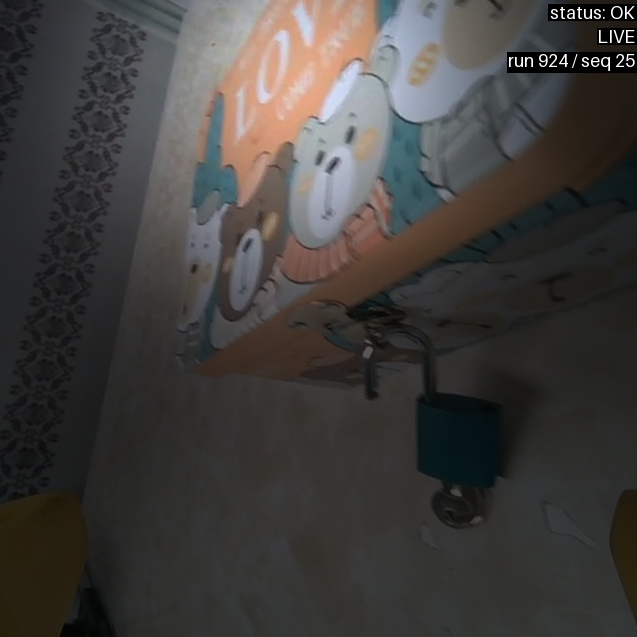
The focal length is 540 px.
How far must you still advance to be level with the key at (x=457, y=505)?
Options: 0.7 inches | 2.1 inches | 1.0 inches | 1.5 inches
2.1 inches
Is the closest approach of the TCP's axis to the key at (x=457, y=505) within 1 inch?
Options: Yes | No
No
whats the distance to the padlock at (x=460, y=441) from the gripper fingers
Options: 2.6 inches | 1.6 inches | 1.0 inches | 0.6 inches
2.6 inches
